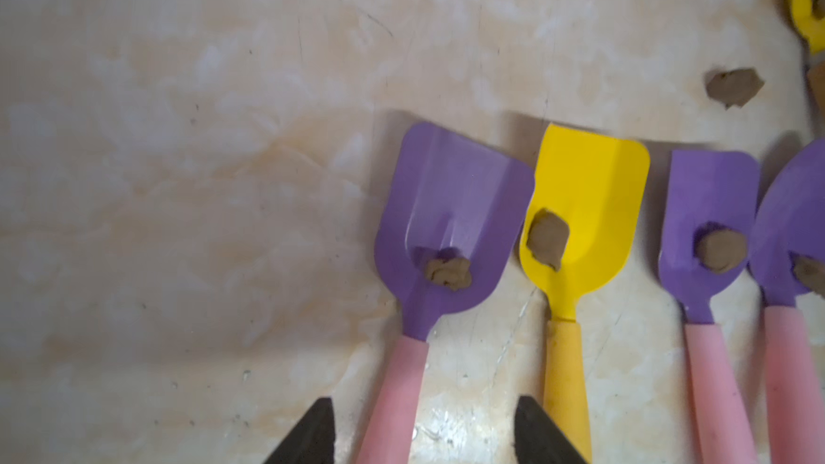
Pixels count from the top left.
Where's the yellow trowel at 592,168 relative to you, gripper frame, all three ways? 3.9 in to the right, 1.4 in up, 4.7 in forward.
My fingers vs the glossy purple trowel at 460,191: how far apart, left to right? 0.8 in to the right.
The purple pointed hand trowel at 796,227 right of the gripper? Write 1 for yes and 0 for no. 1
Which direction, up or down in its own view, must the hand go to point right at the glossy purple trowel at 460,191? Up.
